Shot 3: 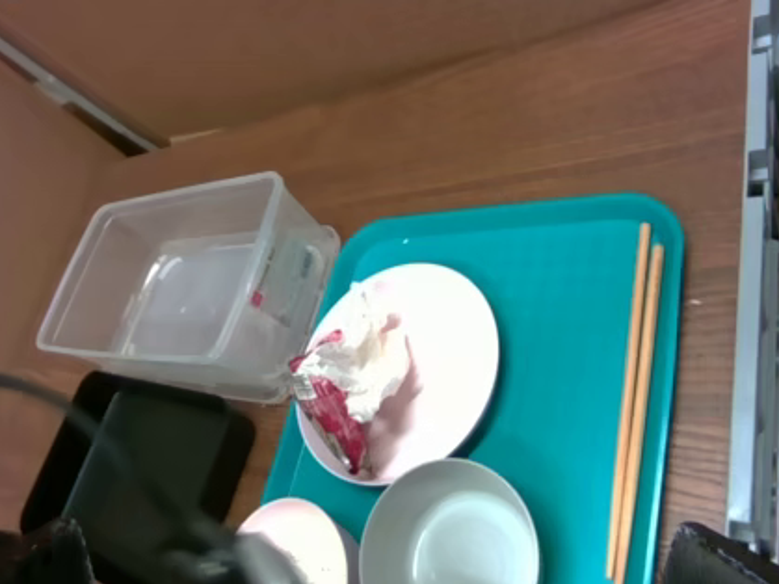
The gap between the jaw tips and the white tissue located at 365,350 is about 38.5 cm.
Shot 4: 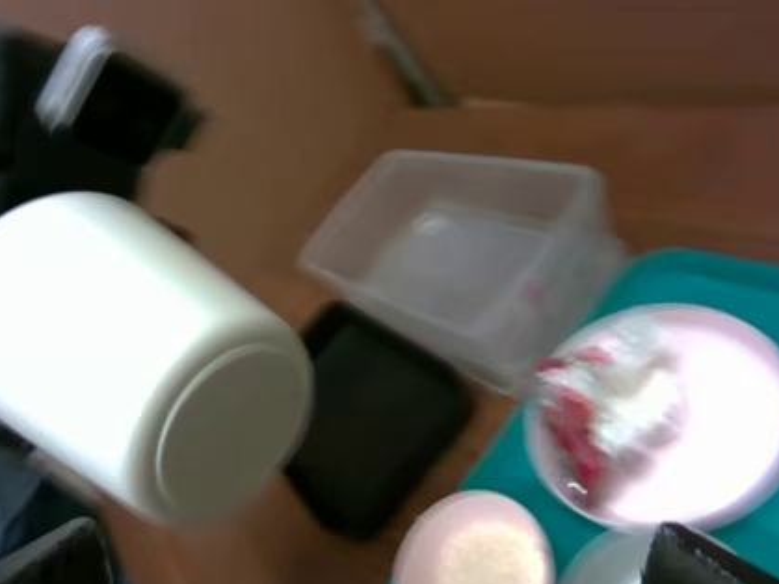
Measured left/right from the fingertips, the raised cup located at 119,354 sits 6.5 cm to the left.
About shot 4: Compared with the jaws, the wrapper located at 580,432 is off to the right.
